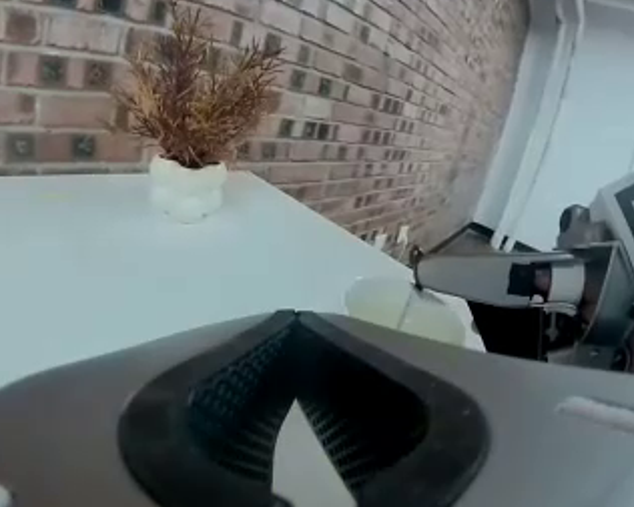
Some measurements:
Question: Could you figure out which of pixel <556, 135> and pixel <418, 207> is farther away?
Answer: pixel <556, 135>

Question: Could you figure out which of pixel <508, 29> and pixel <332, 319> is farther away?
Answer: pixel <508, 29>

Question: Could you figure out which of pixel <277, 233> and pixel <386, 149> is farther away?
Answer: pixel <386, 149>

